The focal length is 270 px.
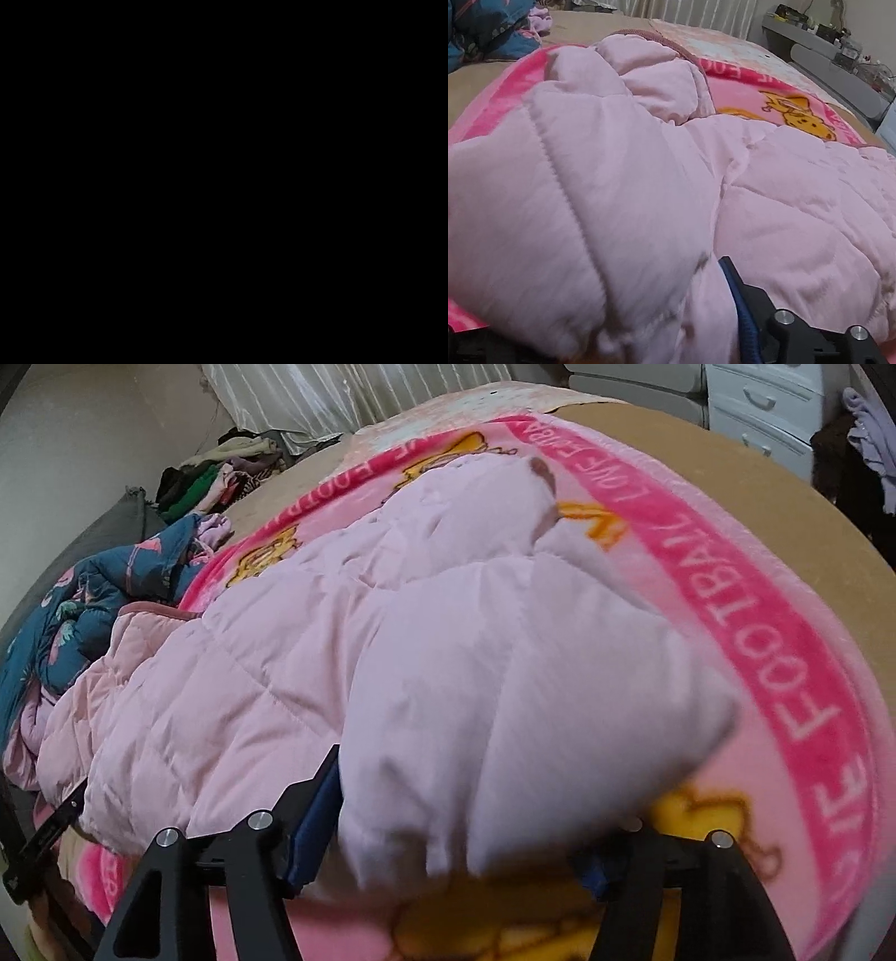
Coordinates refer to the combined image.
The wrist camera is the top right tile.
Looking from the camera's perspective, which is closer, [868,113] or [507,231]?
[507,231]

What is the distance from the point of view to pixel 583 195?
0.234 feet

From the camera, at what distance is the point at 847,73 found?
1591mm

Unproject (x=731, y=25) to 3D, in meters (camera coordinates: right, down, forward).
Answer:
(0.679, -1.687, 2.544)

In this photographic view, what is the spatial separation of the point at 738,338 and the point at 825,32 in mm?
2840

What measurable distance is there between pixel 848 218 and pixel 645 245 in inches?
5.93

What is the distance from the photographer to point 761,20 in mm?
2569

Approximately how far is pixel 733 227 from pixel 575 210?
98 millimetres

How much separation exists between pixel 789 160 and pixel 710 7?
9.500 ft

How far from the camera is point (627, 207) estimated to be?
0.077 meters

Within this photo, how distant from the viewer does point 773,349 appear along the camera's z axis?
65mm

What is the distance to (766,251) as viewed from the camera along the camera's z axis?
133 mm

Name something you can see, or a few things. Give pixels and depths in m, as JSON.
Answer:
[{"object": "pink padded jacket", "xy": [631, 200], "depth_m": 0.080}]

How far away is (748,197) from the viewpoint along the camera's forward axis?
6.30 inches

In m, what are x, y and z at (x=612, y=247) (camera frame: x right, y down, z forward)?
(-0.016, 0.017, 0.070)

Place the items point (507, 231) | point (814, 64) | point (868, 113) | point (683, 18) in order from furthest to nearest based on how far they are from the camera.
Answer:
point (683, 18)
point (814, 64)
point (868, 113)
point (507, 231)

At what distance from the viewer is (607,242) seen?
70mm

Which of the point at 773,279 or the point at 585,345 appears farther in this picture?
the point at 773,279
